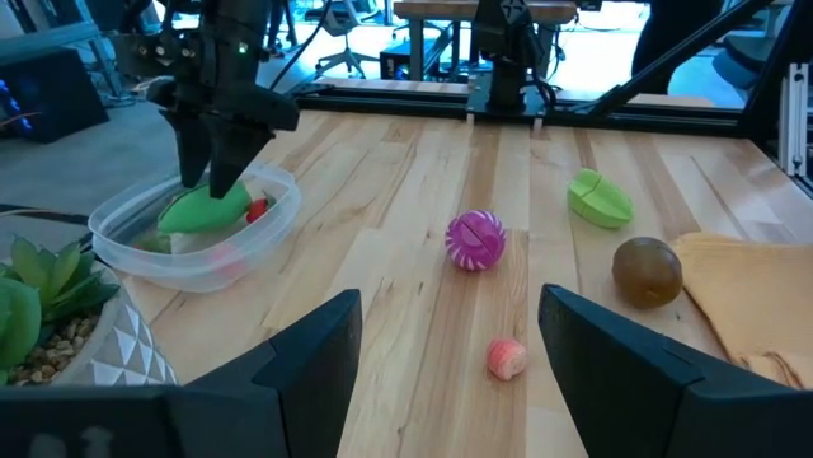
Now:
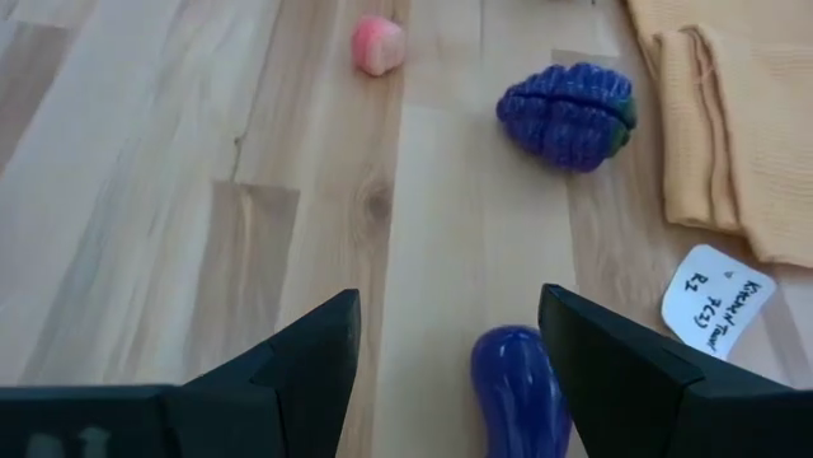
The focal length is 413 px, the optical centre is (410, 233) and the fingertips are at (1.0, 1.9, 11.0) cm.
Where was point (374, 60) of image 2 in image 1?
[504, 371]
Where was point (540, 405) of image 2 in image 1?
out of view
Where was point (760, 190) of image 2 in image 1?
out of view
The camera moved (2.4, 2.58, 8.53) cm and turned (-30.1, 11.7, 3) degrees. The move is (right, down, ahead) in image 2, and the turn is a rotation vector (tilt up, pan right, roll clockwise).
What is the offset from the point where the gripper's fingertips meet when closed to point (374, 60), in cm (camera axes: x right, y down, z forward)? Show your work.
Match in image 1: (504, 371)
Lens distortion: small
With the camera's turn undone = (504, 371) rotated by (30.1, -11.7, -3) degrees = (416, 144)
Disparity in y = 144 - 60 = 84 px
Pixels from centre = 144 - 233 = -89 px
Depth = (focal length × move down - pixels from centre × move ahead) / disparity = (413 × 2.58 - (-89) × 8.53) / 84 = (1065.54 - (-759.17)) / 84 = 1824.71 / 84 = 21.7 cm
Right of the camera = (x - centre x) × depth / focal length = (374 - 410) × 21.7 / 413 = -1.9 cm
Down from the camera = (y - centre y) × depth / focal length = (60 - 233) × 21.7 / 413 = -9.1 cm
From the fingertips = (right, down, depth) - fingertips = (-1.9, -9.1, 21.7) - (1.0, 1.9, 11.0) = (-2.9, -11.0, 10.7) cm
Between the fingers? no
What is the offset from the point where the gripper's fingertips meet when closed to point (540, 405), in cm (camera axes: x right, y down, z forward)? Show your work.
Match in image 1: out of view, so can't triangulate
Estimated depth ≈ 13.9 cm
Right of the camera = (x - centre x) × depth / focal length = (540 - 410) × 13.9 / 413 = 4.4 cm
Down from the camera = (y - centre y) × depth / focal length = (405 - 233) × 13.9 / 413 = 5.8 cm
From the fingertips = (right, down, depth) - fingertips = (4.4, 5.8, 13.9) - (1.0, 1.9, 11.0) = (3.4, 3.9, 2.9) cm
Between the fingers? no
